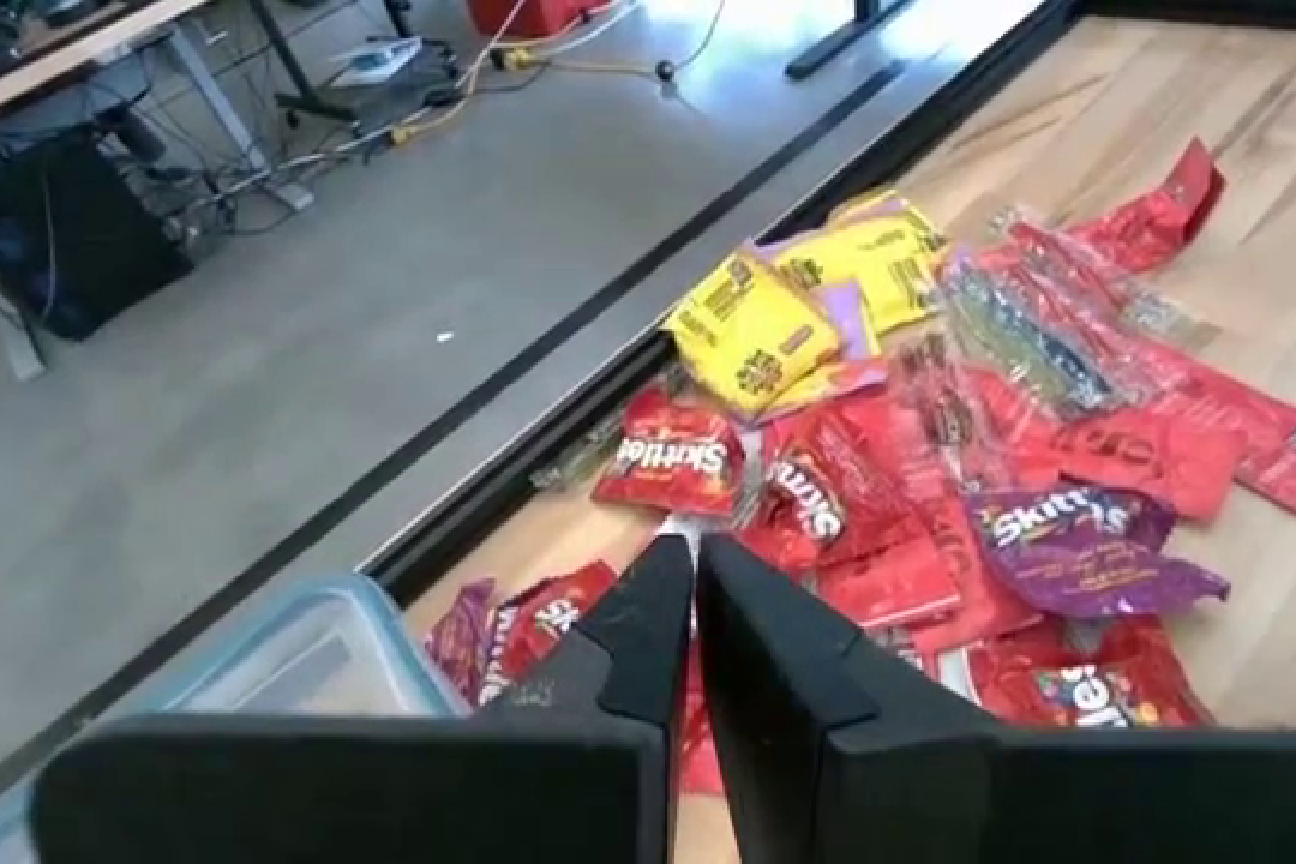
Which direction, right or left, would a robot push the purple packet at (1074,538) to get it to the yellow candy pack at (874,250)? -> left
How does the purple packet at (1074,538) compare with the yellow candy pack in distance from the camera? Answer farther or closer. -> closer
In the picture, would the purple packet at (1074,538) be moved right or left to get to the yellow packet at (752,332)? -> left
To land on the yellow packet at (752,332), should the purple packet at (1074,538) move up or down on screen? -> up
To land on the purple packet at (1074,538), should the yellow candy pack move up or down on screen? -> down
